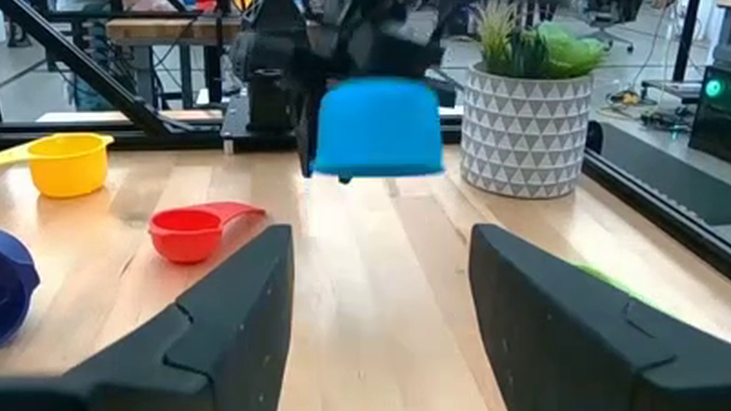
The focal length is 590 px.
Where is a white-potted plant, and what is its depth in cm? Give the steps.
Position in the image: (530, 82)
Endpoints: (508, 195), (543, 24)
Size in the image = √((543 − 508)² + (195 − 24)²) = 175 px
True size ≈ 17.9 cm
Distance = focal length × true size / size in the image = 590 × 17.9 / 175 = 60.3 cm
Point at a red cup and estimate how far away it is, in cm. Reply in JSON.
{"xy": [186, 228], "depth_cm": 50.0}
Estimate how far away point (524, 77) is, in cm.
59.5
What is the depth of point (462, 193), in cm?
62.5
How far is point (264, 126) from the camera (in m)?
0.765
